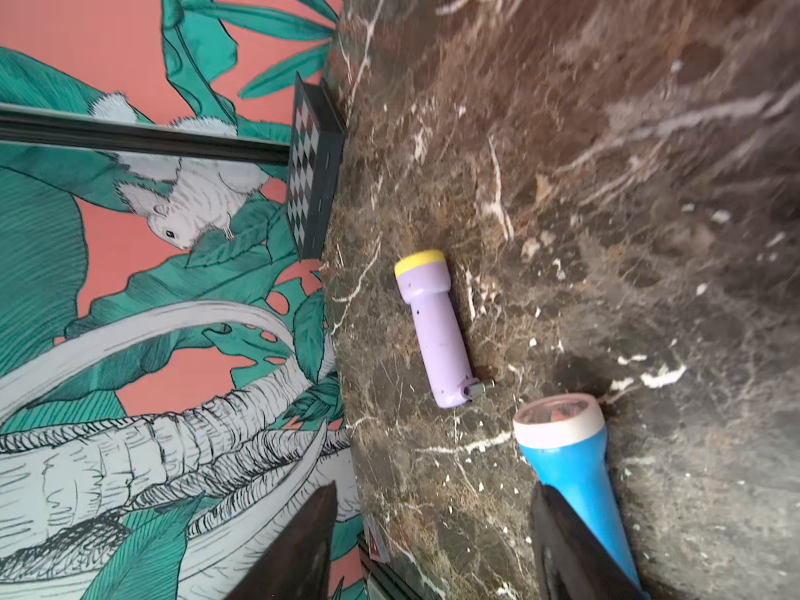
Input: What's the straight-line gap from fingertip to the blue flashlight at x=571, y=468?
Output: 10.6 centimetres
Input: How far to go forward till I'm level with the purple flashlight at x=433, y=332?
Output: 17.7 centimetres
